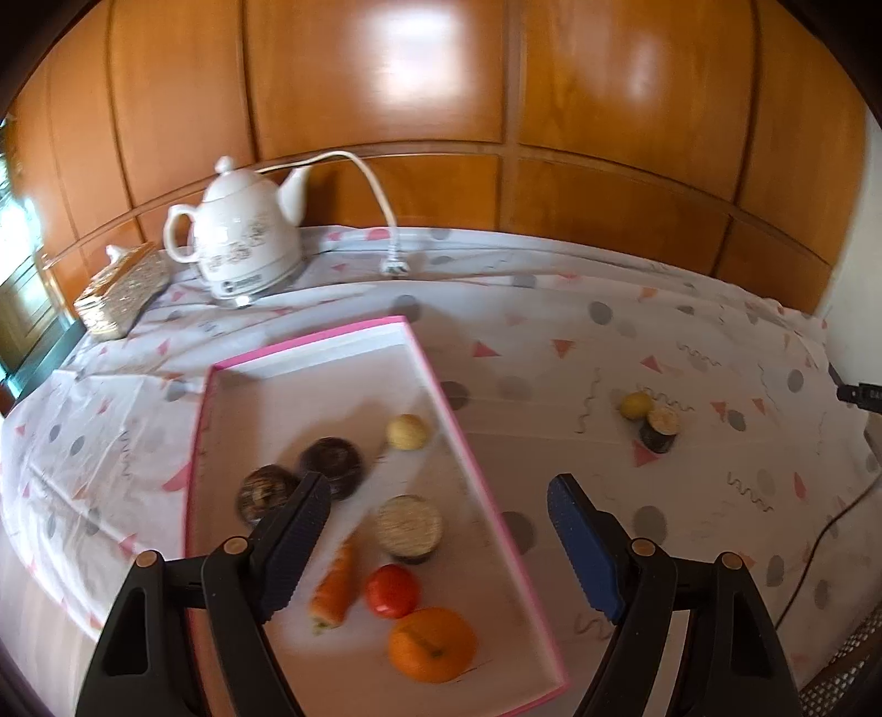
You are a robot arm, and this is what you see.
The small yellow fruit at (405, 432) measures 2.8 centimeters across.
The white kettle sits 32.3 centimeters from the camera.
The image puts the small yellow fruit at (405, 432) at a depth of 21.9 centimeters.
